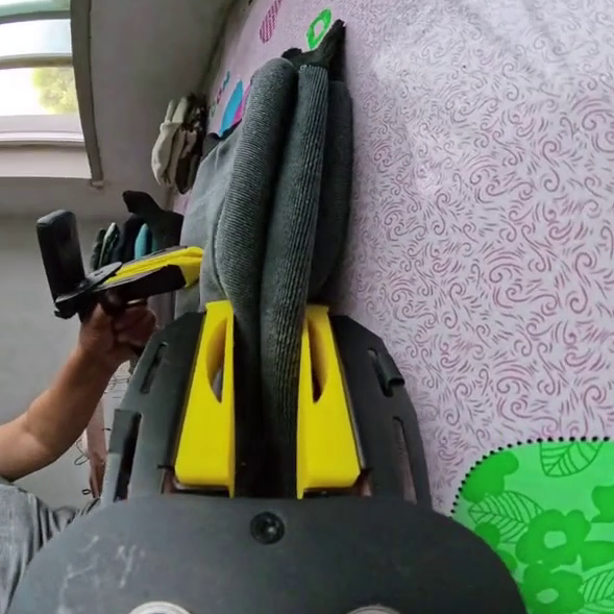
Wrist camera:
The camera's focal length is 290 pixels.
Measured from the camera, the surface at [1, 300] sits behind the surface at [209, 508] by 139.1 cm.
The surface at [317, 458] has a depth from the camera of 6.5 cm.
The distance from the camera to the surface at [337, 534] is 4.5 cm.
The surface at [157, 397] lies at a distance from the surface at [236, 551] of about 4.6 cm.
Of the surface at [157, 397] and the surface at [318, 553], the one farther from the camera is the surface at [157, 397].
